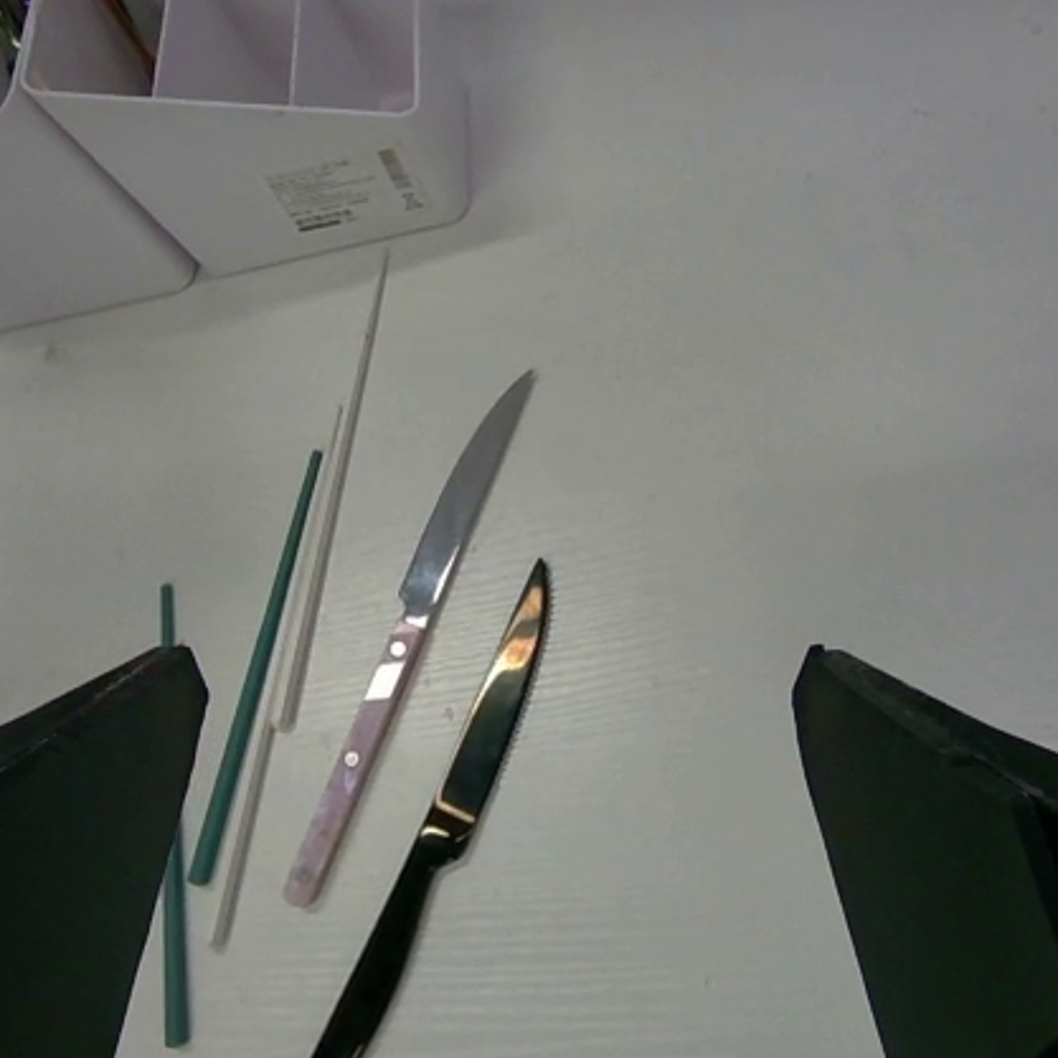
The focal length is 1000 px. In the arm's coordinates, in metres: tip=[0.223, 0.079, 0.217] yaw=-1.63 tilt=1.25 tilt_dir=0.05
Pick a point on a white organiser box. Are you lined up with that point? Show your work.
White organiser box: pixel (293, 130)
Going straight down, the gripper lands at: (685, 816)
Gap right in the image ≈ -0.134 m
Gap up in the image ≈ 0.272 m
Image right, in the arm's axes = (cos(yaw), sin(yaw)) = (cos(-1.63), sin(-1.63)) = (-0.059, -0.998)
Image up, in the arm's axes = (-sin(yaw), cos(yaw)) = (0.998, -0.059)
Move = gap right × image right + gap up × image up = -0.134 × (-0.059, -0.998) + 0.272 × (0.998, -0.059) = (0.279, 0.118) m
Goal = tip + move = (0.223, 0.079) + (0.279, 0.118) = (0.502, 0.197) m
Length of the move = √(0.279² + 0.118²) = 0.303 m
Lined up (within 0.02 m)? 0.303 ≥ 0.02, so no
